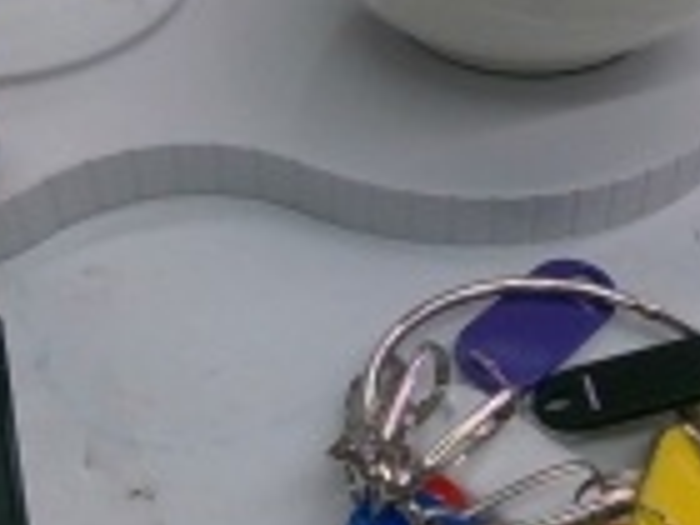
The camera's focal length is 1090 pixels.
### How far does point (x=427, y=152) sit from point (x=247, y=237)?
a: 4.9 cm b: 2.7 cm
a

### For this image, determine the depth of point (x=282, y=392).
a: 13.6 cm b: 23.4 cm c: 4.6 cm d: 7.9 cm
b

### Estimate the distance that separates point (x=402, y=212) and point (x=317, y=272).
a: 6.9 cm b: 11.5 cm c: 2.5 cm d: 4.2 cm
c

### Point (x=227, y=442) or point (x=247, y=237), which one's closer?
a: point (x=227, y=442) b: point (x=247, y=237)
a

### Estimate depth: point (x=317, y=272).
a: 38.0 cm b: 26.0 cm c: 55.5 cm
b

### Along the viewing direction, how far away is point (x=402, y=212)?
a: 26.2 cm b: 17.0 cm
a

